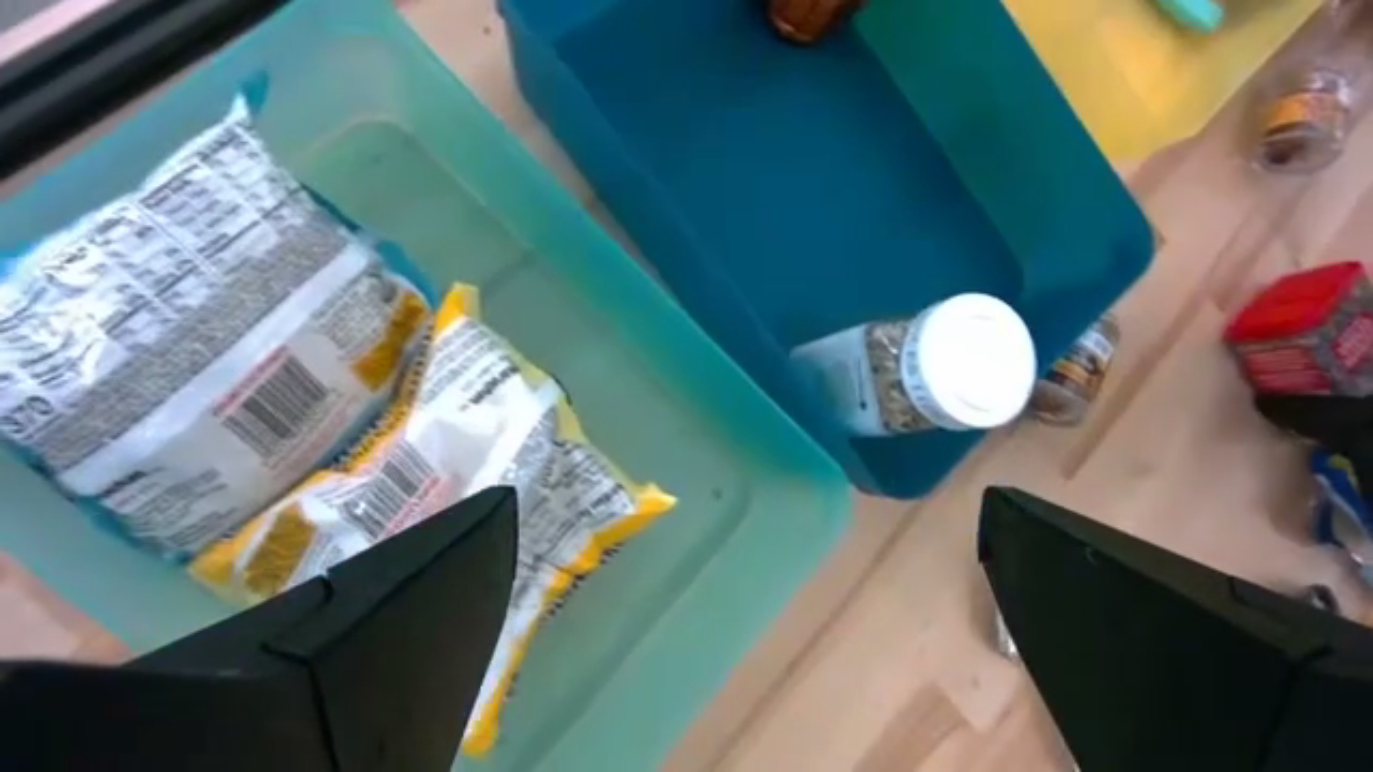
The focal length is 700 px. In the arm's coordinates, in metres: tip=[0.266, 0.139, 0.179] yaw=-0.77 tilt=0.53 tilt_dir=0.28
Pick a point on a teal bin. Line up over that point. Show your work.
Teal bin: pixel (378, 129)
Going straight down, the gripper lands at: (610, 489)
Error right in the picture ≈ -0.088 m
Error up in the picture ≈ 0.146 m
Picture right, in the arm's axes = (cos(yaw), sin(yaw)) = (cos(-0.77), sin(-0.77)) = (0.718, -0.696)
Picture up, in the arm's axes = (-sin(yaw), cos(yaw)) = (0.696, 0.718)
Move = error right · picture right + error up · picture up = -0.088 · (0.718, -0.696) + 0.146 · (0.696, 0.718) = (0.038, 0.166) m
Goal = tip + move = (0.266, 0.139) + (0.038, 0.166) = (0.304, 0.305) m
Length of the move = √(0.038² + 0.166²) = 0.170 m
Already lined up (within 0.02 m)? 0.170 ≥ 0.02, so no
